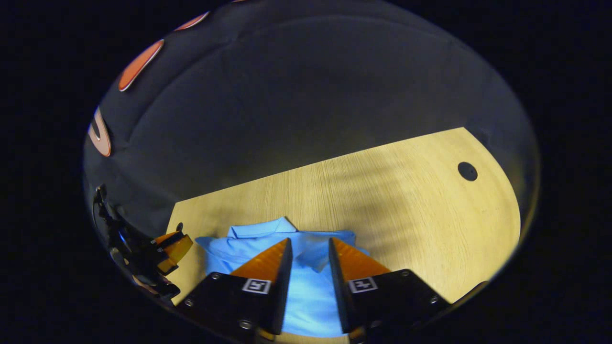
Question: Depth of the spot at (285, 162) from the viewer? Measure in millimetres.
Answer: 323

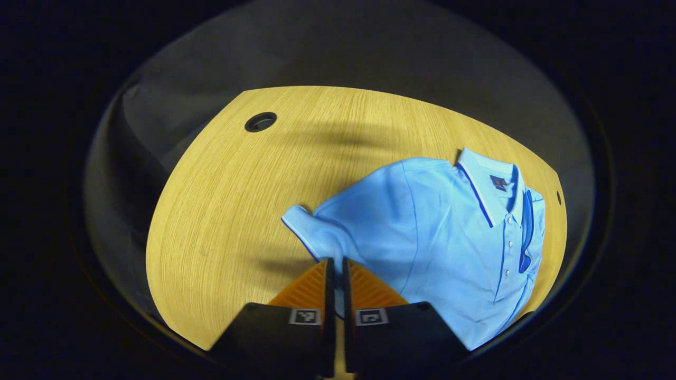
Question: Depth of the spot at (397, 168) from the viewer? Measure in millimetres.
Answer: 177

